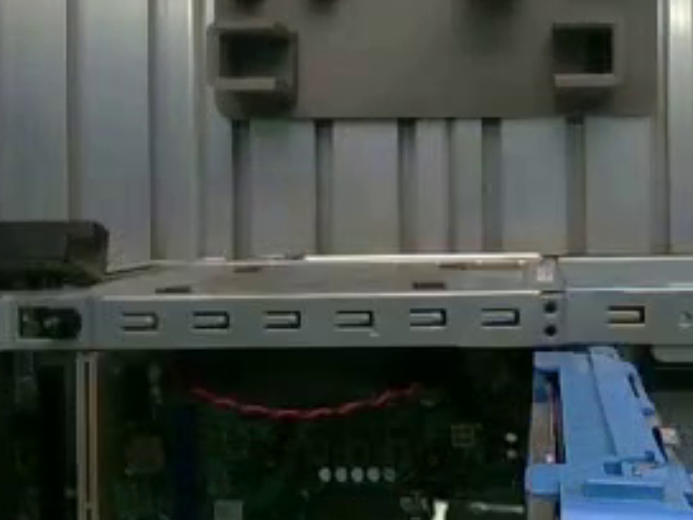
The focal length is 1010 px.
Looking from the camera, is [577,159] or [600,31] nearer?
[600,31]

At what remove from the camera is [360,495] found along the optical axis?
475mm

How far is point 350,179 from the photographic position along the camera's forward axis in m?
0.486

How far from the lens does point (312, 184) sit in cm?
49.1

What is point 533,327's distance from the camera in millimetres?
302

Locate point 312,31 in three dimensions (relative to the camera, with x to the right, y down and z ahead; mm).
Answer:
(-15, -108, 480)

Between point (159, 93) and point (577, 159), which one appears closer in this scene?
point (577, 159)

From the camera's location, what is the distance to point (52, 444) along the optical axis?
49.9 cm

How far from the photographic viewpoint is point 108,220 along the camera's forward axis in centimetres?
51.3

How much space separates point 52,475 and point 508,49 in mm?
288

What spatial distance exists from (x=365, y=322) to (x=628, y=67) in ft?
0.718

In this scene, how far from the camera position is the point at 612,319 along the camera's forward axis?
29.7 cm

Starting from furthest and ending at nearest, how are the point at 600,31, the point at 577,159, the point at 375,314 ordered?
1. the point at 577,159
2. the point at 600,31
3. the point at 375,314

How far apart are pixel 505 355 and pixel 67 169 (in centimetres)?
23.0

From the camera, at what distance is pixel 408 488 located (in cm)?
47.0

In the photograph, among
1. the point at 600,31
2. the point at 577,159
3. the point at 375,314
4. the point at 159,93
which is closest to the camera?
the point at 375,314

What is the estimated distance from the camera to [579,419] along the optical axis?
0.589 ft

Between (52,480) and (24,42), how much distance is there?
0.208 m

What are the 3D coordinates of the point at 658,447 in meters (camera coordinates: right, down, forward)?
(0.052, 0.031, 0.163)

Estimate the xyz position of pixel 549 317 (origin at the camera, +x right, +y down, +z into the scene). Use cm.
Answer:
(6.1, 1.7, 30.0)

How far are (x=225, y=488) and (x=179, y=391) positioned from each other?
4.9 centimetres

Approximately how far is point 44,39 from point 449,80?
0.650 ft
